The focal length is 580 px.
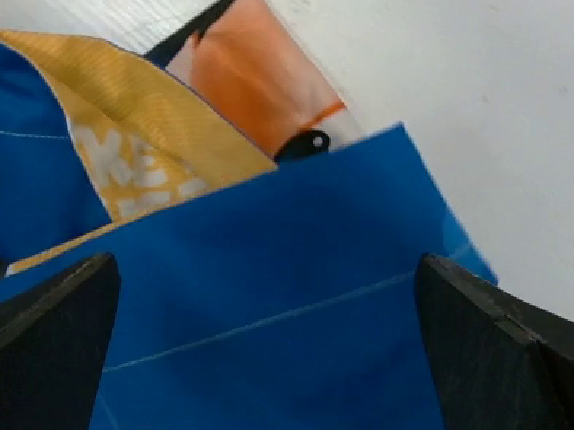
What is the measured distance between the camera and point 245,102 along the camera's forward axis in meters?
0.27

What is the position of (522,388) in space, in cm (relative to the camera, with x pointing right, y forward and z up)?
(3.5, 8.7, -2.6)

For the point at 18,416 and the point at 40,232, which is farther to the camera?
the point at 40,232

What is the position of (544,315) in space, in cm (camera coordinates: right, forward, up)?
(4.4, 10.0, -1.7)

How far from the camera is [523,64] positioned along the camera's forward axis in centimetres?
27.7

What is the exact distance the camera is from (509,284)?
286 mm

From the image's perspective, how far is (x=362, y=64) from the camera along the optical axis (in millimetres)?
271

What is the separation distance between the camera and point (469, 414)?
0.364 ft

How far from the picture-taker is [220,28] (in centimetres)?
26.4

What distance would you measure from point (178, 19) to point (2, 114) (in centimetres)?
9.0

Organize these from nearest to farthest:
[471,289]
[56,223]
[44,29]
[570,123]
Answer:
1. [471,289]
2. [56,223]
3. [44,29]
4. [570,123]

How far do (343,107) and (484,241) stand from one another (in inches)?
3.74

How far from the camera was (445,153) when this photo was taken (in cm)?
27.9

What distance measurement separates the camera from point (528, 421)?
0.09 m

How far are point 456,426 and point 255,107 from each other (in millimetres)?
181

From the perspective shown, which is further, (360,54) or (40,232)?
(360,54)

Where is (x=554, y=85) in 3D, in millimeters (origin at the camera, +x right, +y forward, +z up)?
(129, 279, 63)

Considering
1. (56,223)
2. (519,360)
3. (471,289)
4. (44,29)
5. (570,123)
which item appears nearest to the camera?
(519,360)

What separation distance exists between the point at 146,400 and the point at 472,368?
150mm

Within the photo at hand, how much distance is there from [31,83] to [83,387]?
0.16 m

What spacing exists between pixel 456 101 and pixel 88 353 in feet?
0.70

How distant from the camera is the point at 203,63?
0.26 meters
